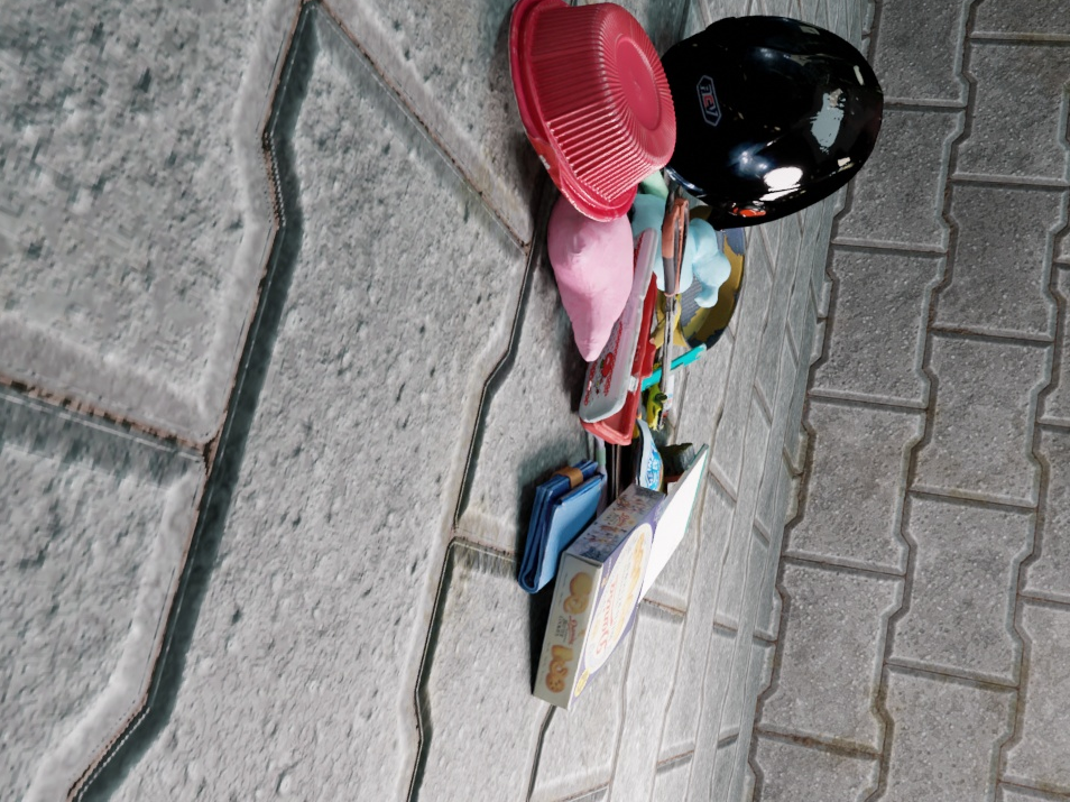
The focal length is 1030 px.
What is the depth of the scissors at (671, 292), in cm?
110.9
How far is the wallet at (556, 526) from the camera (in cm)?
100.6
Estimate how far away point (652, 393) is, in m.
1.267
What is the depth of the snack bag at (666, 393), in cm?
135.7
